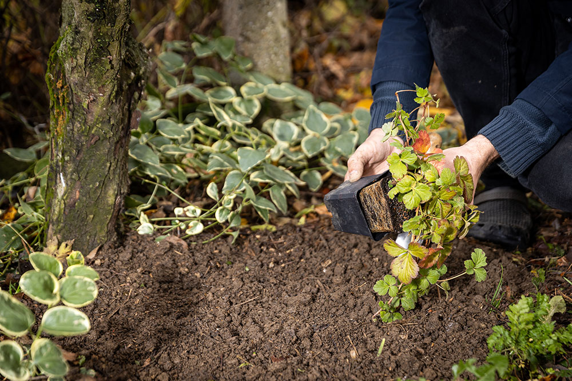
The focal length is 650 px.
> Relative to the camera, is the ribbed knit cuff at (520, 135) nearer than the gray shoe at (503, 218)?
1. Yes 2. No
1. Yes
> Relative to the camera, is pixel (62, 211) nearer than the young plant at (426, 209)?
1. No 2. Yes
1. No
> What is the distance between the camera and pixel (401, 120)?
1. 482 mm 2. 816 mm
2. 816 mm
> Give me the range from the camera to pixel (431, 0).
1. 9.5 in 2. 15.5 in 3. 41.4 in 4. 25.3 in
3. 41.4 in
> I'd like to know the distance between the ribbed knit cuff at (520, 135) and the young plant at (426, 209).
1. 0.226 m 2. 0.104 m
1. 0.226 m
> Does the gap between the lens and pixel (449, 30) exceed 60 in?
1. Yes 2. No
2. No
